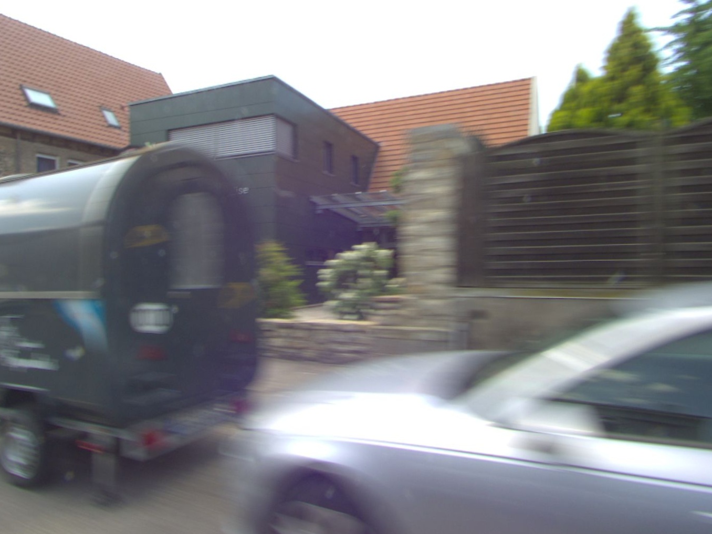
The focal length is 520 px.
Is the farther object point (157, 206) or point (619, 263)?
point (619, 263)

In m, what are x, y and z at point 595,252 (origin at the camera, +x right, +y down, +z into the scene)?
(2.72, -0.16, 6.01)

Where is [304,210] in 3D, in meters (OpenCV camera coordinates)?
(-1.87, -1.95, 18.40)

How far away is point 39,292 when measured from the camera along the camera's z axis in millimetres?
3412

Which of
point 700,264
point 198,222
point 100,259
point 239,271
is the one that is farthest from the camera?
point 700,264

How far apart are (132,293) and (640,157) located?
17.8 ft

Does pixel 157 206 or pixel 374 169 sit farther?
pixel 374 169

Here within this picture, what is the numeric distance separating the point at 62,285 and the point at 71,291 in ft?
0.33

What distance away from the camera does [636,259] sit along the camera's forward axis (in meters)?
5.87

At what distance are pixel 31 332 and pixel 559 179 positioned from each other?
5551 mm

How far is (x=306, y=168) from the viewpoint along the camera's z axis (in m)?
18.6

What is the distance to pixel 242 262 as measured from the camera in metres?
4.27

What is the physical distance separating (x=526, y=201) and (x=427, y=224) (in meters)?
1.23

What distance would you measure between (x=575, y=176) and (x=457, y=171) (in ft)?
4.52

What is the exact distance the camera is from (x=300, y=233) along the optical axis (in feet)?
59.5

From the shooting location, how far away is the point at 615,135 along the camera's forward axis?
5.98 meters

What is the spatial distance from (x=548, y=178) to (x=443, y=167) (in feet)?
4.14

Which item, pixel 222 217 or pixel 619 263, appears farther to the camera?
pixel 619 263

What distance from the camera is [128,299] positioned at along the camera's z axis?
323cm

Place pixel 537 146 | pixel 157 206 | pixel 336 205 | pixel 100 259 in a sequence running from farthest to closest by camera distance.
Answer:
pixel 336 205, pixel 537 146, pixel 157 206, pixel 100 259

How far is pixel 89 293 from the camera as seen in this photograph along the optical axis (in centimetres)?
306

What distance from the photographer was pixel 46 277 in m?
3.33

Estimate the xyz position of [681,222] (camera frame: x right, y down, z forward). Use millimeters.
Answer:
(3480, -459, 5693)
